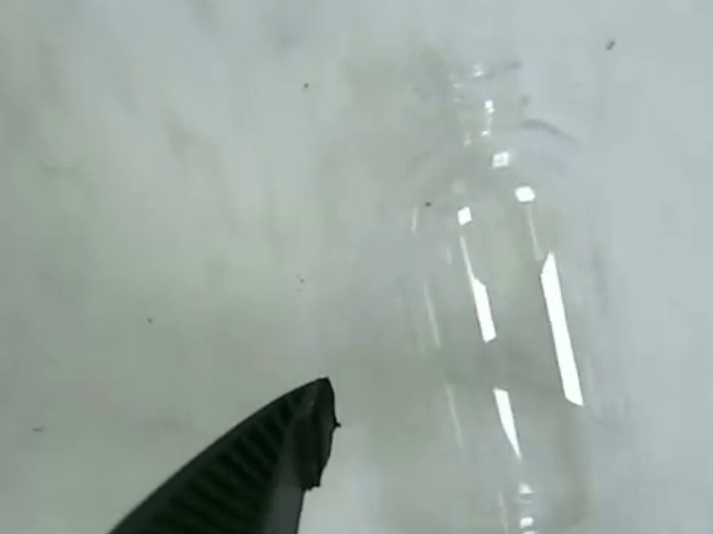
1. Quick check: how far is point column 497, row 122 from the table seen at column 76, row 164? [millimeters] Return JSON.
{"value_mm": 90}
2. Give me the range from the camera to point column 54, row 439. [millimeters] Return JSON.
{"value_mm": 156}
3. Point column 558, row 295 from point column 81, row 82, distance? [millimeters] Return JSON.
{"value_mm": 112}
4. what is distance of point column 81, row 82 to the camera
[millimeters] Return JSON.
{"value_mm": 146}
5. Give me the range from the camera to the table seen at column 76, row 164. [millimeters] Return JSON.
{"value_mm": 148}
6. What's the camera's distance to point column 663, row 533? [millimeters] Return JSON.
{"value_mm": 154}
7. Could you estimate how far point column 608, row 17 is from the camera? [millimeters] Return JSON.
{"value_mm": 141}
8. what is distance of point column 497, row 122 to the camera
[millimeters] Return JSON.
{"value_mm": 143}
